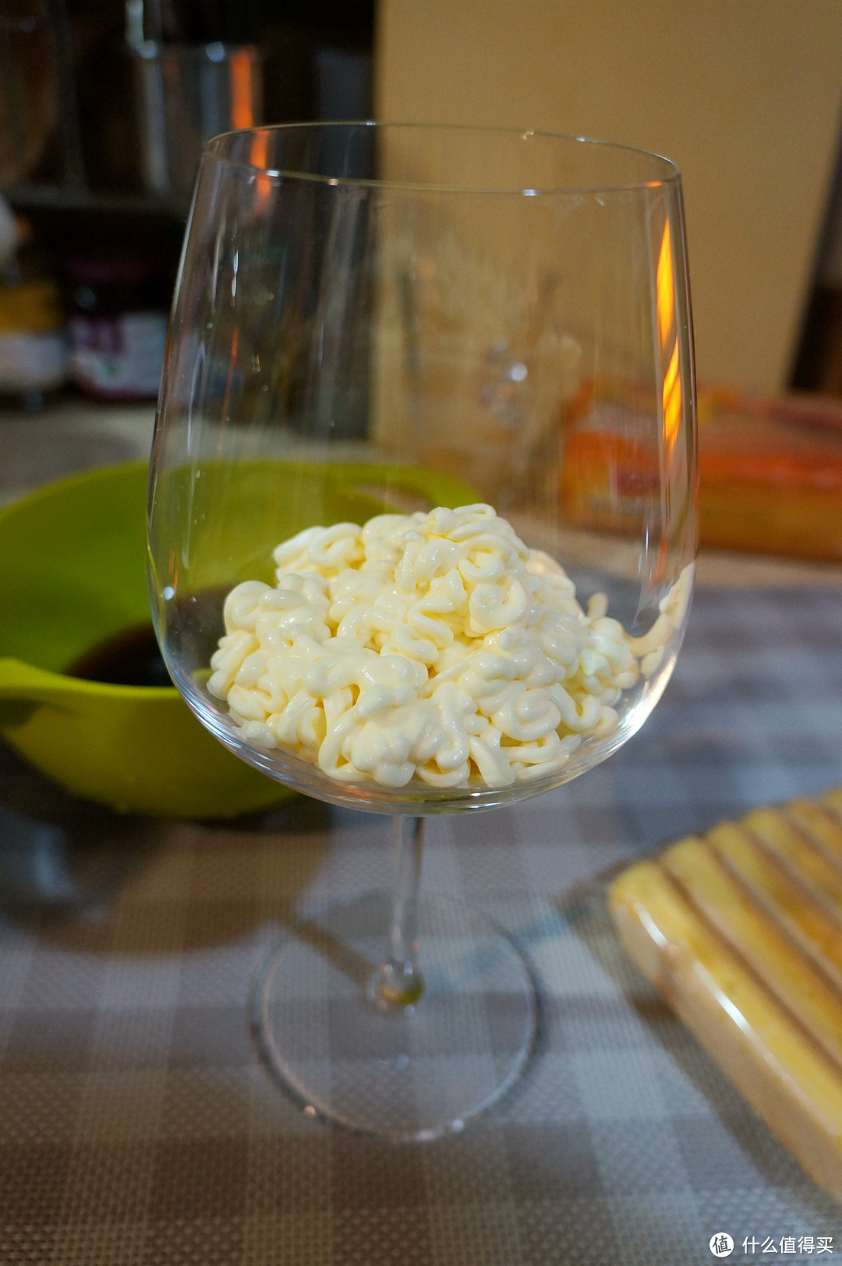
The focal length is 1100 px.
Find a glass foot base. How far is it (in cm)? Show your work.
Location: (397, 1039)
Endpoints: (255, 1017), (535, 1022)
Span in the image = √((535 − 255)² + (1022 − 1017)²) = 280 px
Real span ≈ 6.1 cm
Distance from the camera = focal length × real span / span in the image = 1100 × 6.1 / 280 = 24.0 cm
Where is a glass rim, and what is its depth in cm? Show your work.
Location: (442, 188)
Endpoints: (203, 149), (677, 172)
Span in the image = √((677 − 203)² + (172 − 149)²) = 475 px
Real span ≈ 8.3 cm
Distance from the camera = focal length × real span / span in the image = 1100 × 8.3 / 475 = 19.2 cm
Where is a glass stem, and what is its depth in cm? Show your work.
Location: (403, 921)
Endpoints: (395, 1006), (411, 816)
Span in the image = √((411 − 395)² + (1006 − 816)²) = 191 px
Real span ≈ 4.1 cm
Distance from the camera = focal length × real span / span in the image = 1100 × 4.1 / 191 = 23.6 cm
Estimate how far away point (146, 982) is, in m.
0.23
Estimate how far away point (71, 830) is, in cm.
26.7
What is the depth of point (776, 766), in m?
0.30
